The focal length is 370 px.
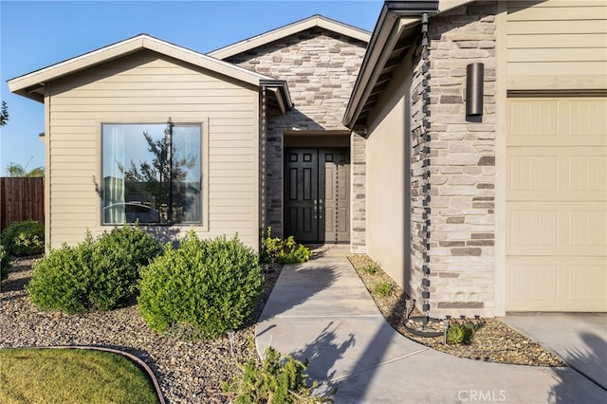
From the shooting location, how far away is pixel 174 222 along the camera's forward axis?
6.21 metres

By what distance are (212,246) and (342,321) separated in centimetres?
160

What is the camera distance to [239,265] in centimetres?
369

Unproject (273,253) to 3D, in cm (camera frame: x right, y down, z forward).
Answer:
(-59, 102, 732)

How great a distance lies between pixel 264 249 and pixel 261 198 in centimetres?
100

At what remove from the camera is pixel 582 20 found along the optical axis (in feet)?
13.0

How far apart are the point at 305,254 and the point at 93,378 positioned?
5144 mm

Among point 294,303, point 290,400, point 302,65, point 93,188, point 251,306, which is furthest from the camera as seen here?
point 302,65

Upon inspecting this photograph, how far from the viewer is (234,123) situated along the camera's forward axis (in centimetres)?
623

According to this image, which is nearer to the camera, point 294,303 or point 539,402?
point 539,402

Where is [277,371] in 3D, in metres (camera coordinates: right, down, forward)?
(-0.17, 1.07, 2.34)

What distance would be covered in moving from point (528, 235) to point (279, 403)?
3403mm

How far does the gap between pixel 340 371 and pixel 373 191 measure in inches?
200

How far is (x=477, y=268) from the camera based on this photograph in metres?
3.95

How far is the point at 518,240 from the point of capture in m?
4.13

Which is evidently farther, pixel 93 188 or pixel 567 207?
pixel 93 188

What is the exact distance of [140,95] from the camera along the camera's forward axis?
6.23 meters

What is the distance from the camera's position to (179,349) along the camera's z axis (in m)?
3.31

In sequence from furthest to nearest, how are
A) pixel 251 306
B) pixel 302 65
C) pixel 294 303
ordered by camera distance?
pixel 302 65, pixel 294 303, pixel 251 306

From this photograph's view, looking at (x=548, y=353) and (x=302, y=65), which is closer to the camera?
(x=548, y=353)

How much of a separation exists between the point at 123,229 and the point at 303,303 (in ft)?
9.23

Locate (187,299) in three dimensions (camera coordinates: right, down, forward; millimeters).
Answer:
(-1068, 894, 3402)

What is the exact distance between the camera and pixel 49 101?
618cm
